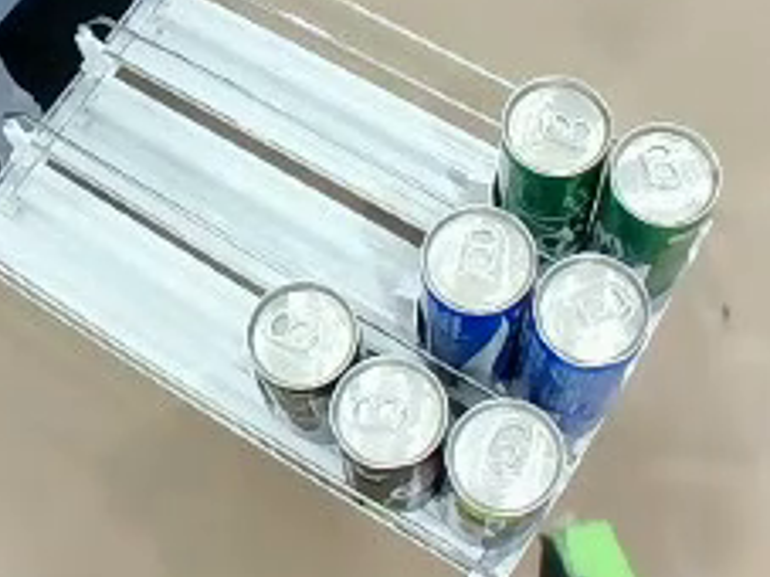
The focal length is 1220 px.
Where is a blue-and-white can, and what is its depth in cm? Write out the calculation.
Pixel: (476, 252)
Edge pixels: (421, 280), (524, 304)
Span in pixels = √((524 − 421)² + (304 − 280)²) = 106 px
Actual span ≈ 4.6 cm
Distance = focal length × actual span ÷ span in pixels = 1220 × 4.6 ÷ 106 = 52.9 cm
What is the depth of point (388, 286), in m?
0.672
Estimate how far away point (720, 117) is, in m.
0.684
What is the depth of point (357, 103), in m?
0.723
